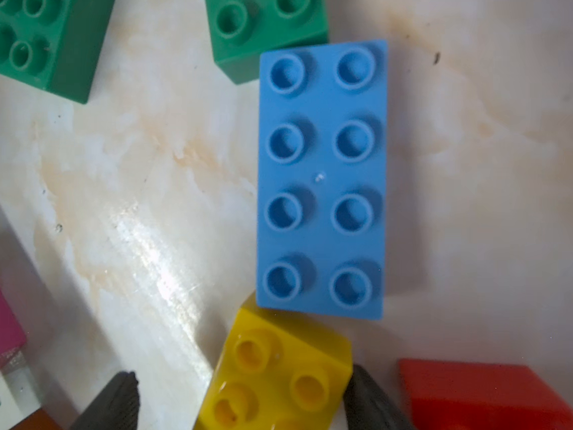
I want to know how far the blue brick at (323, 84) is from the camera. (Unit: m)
That's 0.088 metres.
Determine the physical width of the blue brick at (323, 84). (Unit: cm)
It's about 3.2 centimetres across.
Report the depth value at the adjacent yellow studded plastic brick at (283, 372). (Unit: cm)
The camera is 8.9 centimetres from the adjacent yellow studded plastic brick at (283, 372).
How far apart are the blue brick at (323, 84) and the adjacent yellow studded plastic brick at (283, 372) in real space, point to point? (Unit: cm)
I get 7.1 centimetres.
